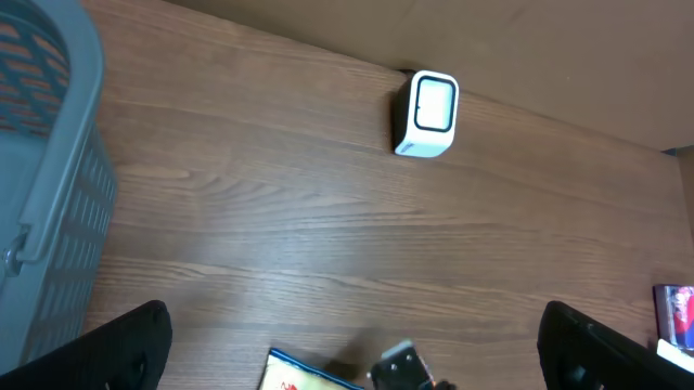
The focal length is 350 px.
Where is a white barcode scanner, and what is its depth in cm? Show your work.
Pixel: (425, 103)
Edges: (420, 156), (428, 71)
Size in pixels = √((428 - 420)² + (156 - 71)²) = 85 px
Real size ≈ 13.6 cm
Distance = focal length · real size / size in pixels = 350 · 13.6 / 85 = 56.0 cm
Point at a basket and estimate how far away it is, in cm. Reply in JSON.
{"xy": [56, 169], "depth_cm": 20.1}
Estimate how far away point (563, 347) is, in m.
0.086
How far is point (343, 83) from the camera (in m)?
0.598
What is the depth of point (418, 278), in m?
0.576
